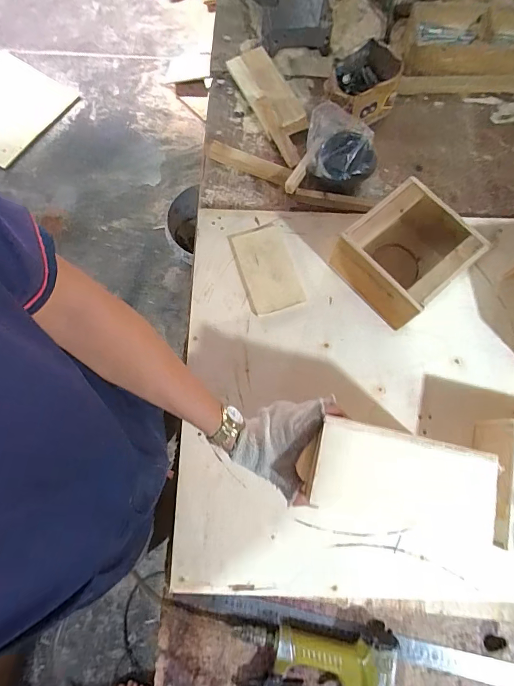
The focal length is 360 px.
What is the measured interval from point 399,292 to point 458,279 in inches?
6.39

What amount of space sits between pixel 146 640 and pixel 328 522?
1032mm

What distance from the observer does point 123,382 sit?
0.422 meters

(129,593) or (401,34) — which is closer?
(401,34)

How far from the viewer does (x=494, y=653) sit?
53.8 cm

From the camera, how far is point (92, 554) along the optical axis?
0.376 metres

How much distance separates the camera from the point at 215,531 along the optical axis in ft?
1.814

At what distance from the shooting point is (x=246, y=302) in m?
0.640

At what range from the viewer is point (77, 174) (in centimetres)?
158.8

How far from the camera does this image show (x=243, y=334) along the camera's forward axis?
2.069 feet

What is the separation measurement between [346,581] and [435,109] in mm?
898

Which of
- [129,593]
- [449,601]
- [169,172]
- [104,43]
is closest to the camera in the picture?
[449,601]

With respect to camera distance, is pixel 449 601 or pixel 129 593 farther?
pixel 129 593

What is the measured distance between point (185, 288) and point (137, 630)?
1196 millimetres

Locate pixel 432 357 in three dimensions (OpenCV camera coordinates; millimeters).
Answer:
(297, 25, 614)

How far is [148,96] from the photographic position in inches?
65.66

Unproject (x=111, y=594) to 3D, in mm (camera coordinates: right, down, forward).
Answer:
(-485, 836, 1208)

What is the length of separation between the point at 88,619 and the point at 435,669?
1.126 metres

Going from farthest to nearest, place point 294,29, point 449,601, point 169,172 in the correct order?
point 169,172
point 294,29
point 449,601

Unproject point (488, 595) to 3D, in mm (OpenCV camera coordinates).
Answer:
(339, 369, 532)

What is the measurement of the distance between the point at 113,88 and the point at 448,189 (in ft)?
5.398

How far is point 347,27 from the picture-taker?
2.650 feet

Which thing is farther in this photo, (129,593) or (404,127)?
(129,593)
